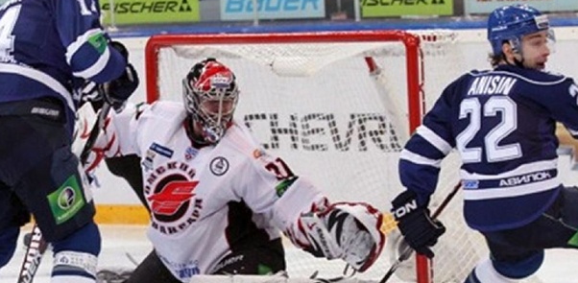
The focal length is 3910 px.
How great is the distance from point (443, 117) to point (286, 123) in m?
4.71

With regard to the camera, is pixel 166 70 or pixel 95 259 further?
pixel 166 70

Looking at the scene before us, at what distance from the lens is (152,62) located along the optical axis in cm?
1168

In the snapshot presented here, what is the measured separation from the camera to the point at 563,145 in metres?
14.7

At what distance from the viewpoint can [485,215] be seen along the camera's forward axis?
944cm

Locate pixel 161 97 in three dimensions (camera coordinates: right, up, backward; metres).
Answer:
(-0.39, 0.13, -11.83)

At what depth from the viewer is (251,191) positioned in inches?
398

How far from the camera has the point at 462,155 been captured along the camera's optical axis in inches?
375

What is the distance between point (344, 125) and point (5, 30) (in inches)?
117

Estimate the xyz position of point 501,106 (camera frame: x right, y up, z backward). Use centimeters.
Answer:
(51, 8, -940)

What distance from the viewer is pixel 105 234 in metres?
16.1

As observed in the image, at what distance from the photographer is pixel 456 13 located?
51.4ft

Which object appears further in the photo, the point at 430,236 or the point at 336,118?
the point at 336,118

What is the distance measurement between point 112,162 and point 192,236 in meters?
0.62

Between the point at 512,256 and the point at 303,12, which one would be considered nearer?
the point at 512,256

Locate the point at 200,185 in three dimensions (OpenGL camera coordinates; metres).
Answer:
(-0.23, -0.11, -10.10)

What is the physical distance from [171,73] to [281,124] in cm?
217

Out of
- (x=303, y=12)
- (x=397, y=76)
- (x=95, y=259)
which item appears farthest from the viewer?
(x=303, y=12)

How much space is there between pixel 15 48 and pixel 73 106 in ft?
0.89

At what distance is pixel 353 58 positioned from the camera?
11.1m

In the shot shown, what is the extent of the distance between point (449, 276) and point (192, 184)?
867 mm

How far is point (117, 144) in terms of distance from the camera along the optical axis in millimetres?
10504

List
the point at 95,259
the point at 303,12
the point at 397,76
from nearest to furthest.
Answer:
the point at 95,259
the point at 397,76
the point at 303,12
